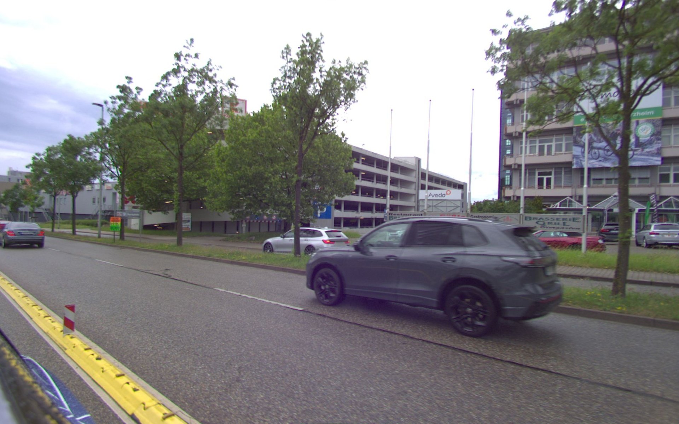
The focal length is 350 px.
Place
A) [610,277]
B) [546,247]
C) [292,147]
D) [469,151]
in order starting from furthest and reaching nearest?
[292,147] → [469,151] → [546,247] → [610,277]

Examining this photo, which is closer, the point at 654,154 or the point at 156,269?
the point at 156,269

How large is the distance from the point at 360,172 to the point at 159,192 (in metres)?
39.0

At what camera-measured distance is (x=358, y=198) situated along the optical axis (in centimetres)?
6366

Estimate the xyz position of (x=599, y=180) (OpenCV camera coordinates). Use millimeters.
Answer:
(32629, -3694, 43449)

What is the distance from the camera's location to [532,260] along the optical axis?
435 cm

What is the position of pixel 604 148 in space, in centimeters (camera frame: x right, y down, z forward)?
(3224, -716, 4204)

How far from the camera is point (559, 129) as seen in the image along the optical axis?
45.5 m

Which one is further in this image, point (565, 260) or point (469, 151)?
point (469, 151)

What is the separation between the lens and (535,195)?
152 ft

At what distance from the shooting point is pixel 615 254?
3887mm

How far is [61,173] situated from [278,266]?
1156 inches

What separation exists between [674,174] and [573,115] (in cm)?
4456

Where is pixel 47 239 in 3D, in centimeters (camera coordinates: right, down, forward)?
(-1530, 150, 1880)

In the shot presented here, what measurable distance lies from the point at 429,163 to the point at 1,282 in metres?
16.7

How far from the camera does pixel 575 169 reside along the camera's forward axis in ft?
147

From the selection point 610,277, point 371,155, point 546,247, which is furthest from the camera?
point 371,155

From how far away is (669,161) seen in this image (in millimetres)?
39589

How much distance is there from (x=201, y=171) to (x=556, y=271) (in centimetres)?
3744

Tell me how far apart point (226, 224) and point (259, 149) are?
28950 millimetres

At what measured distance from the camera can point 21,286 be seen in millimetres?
7844

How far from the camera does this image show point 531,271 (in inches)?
170

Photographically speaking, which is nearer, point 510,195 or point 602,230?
point 602,230
